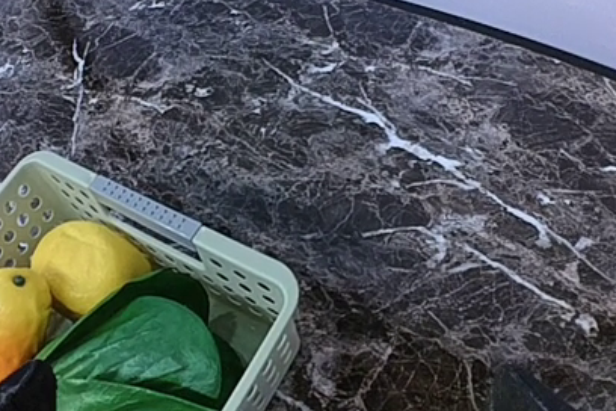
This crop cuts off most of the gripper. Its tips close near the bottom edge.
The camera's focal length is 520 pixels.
Centering the tool tip on the food @ x=85, y=260 calls for a sideways translation of 11 centimeters to the left.
The separation between the fingertips and the basket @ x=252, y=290 measures 17 centimeters.
The forward offset of the food @ x=85, y=260 from the gripper's fingertips along the gripper's axis is 17 centimeters.
